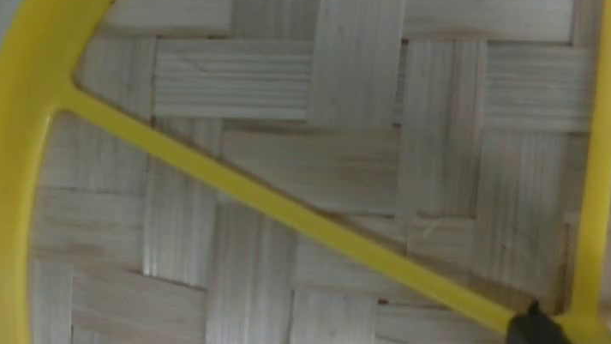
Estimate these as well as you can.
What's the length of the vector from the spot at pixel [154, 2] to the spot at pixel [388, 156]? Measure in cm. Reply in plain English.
Looks like 5.1 cm.
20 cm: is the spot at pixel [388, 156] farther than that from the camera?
No.
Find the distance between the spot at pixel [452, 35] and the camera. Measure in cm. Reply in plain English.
Looks like 13.4 cm.
